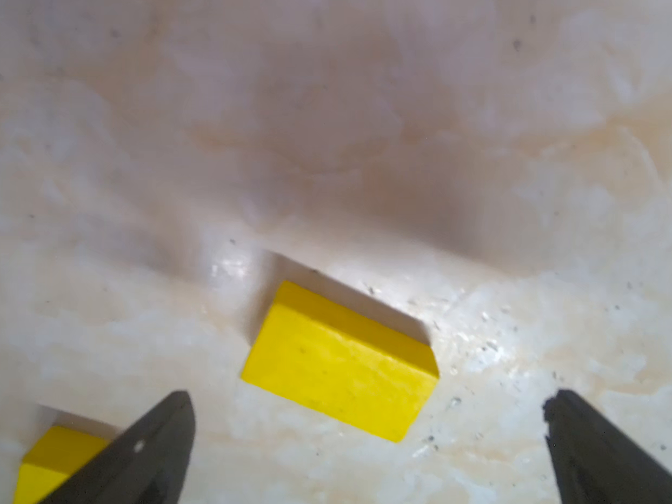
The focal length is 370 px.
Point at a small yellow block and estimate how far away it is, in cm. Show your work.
Position in the image: (329, 359)
Endpoints: (261, 328), (424, 402)
Span in the image = √((424 − 261)² + (402 − 328)²) = 179 px
True span ≈ 5.9 cm
Distance from the camera = focal length × true span ÷ span in the image = 370 × 5.9 ÷ 179 = 12.2 cm
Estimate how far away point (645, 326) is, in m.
0.14
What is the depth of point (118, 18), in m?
0.10
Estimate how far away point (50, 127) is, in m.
0.11
